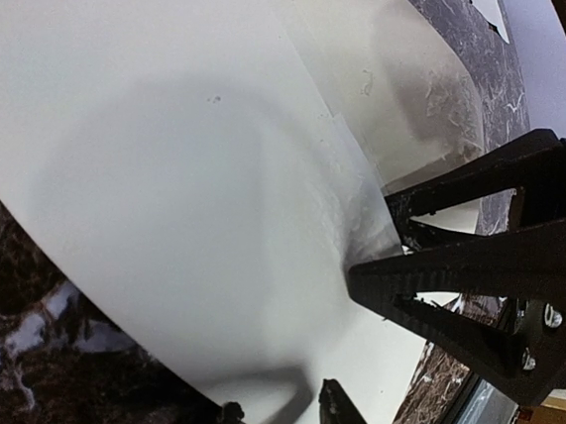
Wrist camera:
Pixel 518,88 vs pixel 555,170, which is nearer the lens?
Pixel 555,170 is nearer the lens.
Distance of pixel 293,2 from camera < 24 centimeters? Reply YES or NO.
YES.
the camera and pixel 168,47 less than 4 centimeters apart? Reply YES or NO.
NO.
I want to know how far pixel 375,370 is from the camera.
Estimated at 14.1 centimeters.
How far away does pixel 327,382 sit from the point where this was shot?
It's roughly 8.7 centimeters from the lens.
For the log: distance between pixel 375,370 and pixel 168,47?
Straight line: 15.0 centimeters.
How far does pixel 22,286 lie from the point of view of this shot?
5.8 centimeters, roughly.
